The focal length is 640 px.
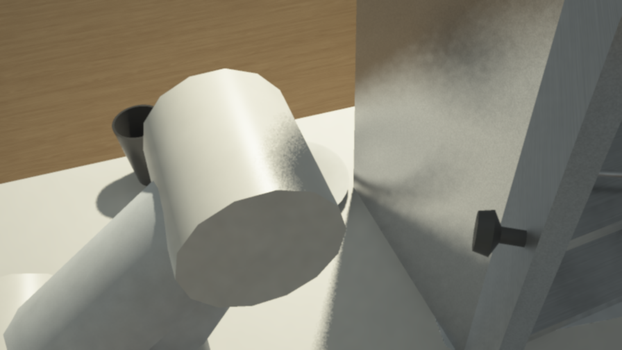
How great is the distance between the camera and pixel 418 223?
67.1 centimetres

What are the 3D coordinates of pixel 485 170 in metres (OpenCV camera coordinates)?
(0.138, -0.004, 0.506)

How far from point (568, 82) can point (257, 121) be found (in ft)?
0.579

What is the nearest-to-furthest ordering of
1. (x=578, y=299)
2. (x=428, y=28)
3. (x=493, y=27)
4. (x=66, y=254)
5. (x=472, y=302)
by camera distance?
(x=493, y=27), (x=428, y=28), (x=472, y=302), (x=578, y=299), (x=66, y=254)

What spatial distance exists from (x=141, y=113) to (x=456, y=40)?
48.2 centimetres

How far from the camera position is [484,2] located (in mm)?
437

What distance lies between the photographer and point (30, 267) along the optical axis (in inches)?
30.68

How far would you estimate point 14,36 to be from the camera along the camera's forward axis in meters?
2.658

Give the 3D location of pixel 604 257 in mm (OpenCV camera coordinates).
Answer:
(339, 95, 739)

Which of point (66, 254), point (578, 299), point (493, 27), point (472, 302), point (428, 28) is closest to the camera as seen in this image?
point (493, 27)

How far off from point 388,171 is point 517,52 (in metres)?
0.305

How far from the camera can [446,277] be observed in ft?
2.118

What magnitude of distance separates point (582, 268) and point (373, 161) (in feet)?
0.876

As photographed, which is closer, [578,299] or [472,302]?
[472,302]

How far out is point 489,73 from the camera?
1.502ft

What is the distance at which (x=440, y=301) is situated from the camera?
68.1 cm

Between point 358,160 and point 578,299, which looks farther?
point 358,160

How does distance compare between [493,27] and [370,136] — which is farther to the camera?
[370,136]

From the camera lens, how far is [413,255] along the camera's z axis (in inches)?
28.18

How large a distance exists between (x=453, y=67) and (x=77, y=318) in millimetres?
327

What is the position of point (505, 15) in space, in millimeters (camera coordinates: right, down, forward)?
(127, -104, 419)

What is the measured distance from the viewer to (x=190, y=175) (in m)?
0.367

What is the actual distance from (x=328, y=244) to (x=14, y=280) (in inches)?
8.89
